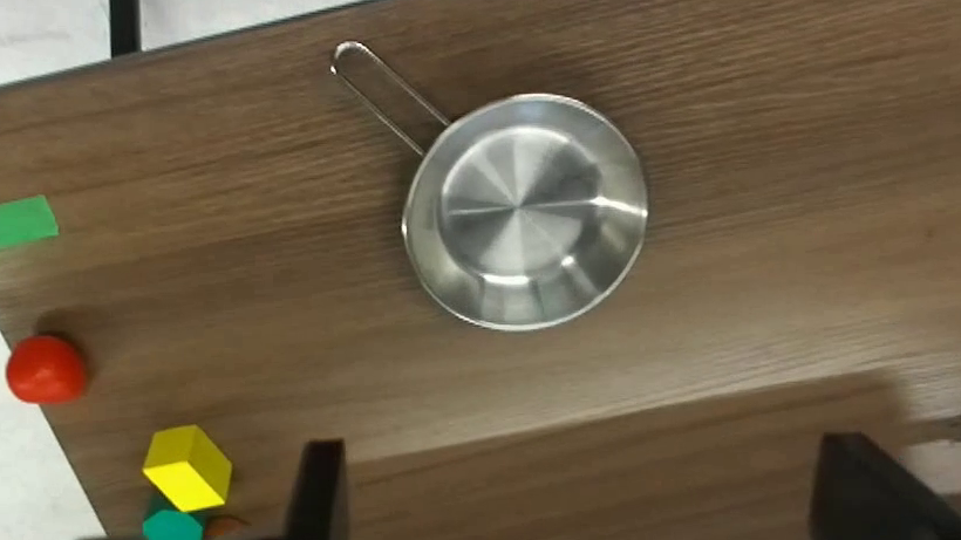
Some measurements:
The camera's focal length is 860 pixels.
Operator: Suppose the green tape strip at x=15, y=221 and the yellow block at x=188, y=467 swapped positions. From the camera's view, which side of the yellow block at x=188, y=467 would the green tape strip sit on, left or right?
Robot: right
Operator: From the camera's viewpoint, on which side of the green tape strip is the yellow block at x=188, y=467 not located: right or left?
Robot: left
Operator: If the photo is cropped starting at the upper edge, would the red ball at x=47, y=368 be removed before the green tape strip?
Robot: no
Operator: Which is safer from a crop that removes the bottom part of the photo, the green tape strip or the yellow block at x=188, y=467?
Robot: the green tape strip
